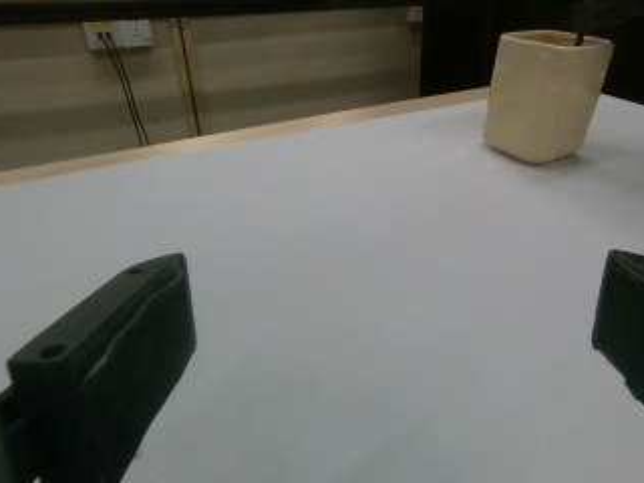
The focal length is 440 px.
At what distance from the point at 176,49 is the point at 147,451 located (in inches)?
56.69

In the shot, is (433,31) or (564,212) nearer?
(564,212)

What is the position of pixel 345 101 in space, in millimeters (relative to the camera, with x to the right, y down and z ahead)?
(97, -572, 1784)

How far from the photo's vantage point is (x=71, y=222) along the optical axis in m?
0.34

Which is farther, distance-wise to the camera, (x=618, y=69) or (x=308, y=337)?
(x=618, y=69)

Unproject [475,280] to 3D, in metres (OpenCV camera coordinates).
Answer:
(0.098, 0.025, 0.271)

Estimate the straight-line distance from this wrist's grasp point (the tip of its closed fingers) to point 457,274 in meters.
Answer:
0.18

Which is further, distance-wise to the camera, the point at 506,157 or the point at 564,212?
the point at 506,157

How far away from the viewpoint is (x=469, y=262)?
286 millimetres

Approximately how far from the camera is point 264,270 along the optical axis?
28.5 centimetres

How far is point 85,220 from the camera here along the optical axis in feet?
1.12

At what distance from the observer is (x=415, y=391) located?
20.5 cm

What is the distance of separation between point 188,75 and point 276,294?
1378mm

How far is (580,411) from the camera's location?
19.2cm

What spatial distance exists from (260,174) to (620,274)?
0.34m

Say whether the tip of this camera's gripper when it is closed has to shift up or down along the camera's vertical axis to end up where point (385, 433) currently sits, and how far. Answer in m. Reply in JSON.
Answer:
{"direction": "down", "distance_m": 0.076}

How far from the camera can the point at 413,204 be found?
35.2 cm

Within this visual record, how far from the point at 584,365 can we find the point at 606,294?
0.15m

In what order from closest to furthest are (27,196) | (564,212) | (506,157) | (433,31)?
(564,212)
(27,196)
(506,157)
(433,31)

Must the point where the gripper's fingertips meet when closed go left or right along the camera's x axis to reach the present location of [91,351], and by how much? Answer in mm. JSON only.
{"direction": "left", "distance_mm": 49}

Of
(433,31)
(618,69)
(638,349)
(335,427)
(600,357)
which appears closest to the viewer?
(638,349)

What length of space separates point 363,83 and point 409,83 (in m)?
0.24

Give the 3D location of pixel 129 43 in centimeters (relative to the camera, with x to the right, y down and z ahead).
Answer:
(-55.7, -57.8, 130.4)

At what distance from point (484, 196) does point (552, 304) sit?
13.6 centimetres

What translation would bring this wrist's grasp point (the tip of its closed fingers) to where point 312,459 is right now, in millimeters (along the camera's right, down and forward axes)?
(-21, 82, 67)

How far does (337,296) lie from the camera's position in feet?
0.86

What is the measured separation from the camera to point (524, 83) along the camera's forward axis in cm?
38.3
